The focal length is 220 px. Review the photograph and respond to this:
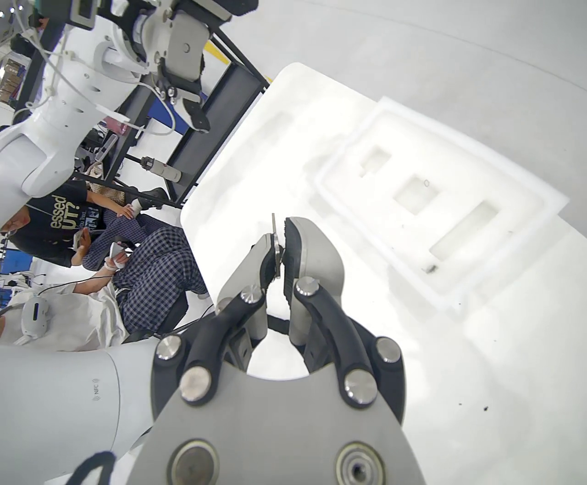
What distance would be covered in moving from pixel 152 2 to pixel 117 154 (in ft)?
3.137

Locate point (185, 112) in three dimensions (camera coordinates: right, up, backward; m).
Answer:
(-0.102, 0.124, -0.217)

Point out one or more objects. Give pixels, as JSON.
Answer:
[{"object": "key", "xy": [274, 230]}]

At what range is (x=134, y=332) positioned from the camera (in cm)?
81.7

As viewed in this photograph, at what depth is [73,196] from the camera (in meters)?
1.191

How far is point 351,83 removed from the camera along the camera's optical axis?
1.210 meters

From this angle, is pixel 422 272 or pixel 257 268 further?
pixel 422 272

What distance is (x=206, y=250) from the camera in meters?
0.641

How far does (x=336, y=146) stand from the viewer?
1.498ft

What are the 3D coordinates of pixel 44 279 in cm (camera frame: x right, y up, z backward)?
(-333.0, -61.6, -280.1)

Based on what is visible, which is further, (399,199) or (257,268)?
(399,199)

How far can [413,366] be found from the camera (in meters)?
0.315

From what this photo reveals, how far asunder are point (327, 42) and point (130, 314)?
1890 millimetres

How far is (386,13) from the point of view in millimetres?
1149

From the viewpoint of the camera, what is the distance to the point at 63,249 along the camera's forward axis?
1.159 meters

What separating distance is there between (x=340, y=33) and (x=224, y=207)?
1.476 meters

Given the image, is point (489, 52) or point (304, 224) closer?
point (304, 224)

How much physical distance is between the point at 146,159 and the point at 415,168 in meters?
1.255
